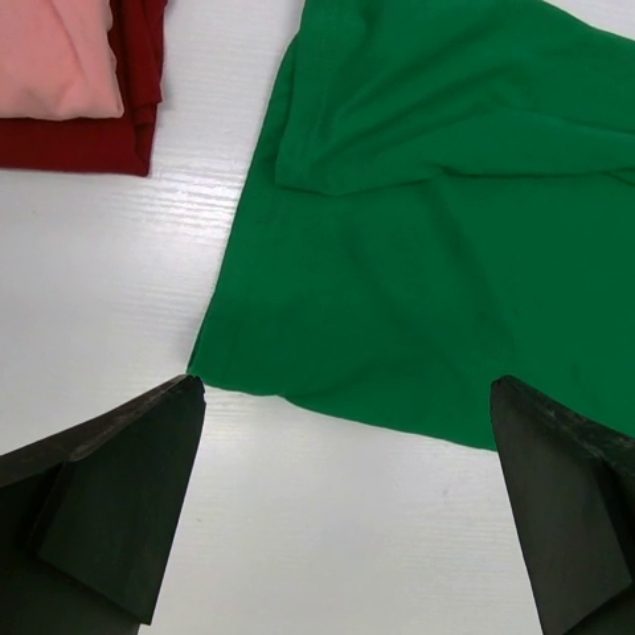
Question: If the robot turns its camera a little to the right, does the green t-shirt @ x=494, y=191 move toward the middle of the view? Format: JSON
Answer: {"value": "yes"}

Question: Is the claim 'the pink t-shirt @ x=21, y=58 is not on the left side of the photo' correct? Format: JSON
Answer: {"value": "no"}

